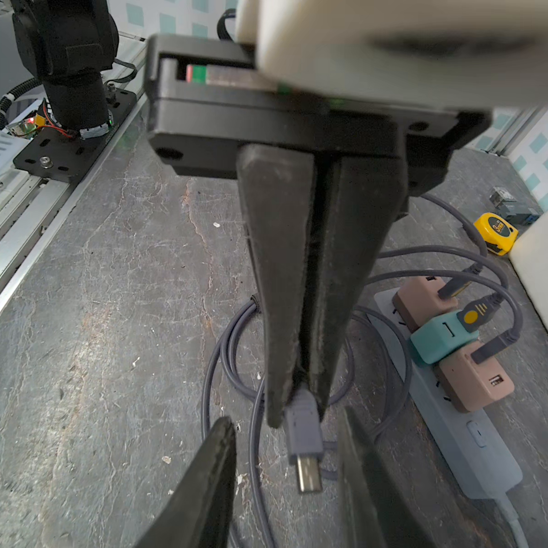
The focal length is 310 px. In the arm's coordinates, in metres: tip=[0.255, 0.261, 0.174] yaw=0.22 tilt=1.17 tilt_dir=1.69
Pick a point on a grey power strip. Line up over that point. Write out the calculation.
Grey power strip: at (485, 469)
Spot straight below the gripper: (281, 440)
Offset right in the image ≈ 0.197 m
Offset up in the image ≈ 0.020 m, after correcting for the viewing angle (in raw pixels, the point is below the landing spot)
Image right, in the arm's axes = (cos(yaw), sin(yaw)) = (cos(0.22), sin(0.22)) = (0.976, 0.218)
Image up, in the arm's axes = (-sin(yaw), cos(yaw)) = (-0.218, 0.976)
Move = offset right × image right + offset up × image up = 0.197 × (0.976, 0.218) + 0.020 × (-0.218, 0.976) = (0.188, 0.062) m
Goal = tip + move = (0.255, 0.261) + (0.188, 0.062) = (0.443, 0.323) m
Length of the move = √(0.188² + 0.062²) = 0.198 m
Lined up before moving (within 0.02 m)? 0.198 ≥ 0.02, so no
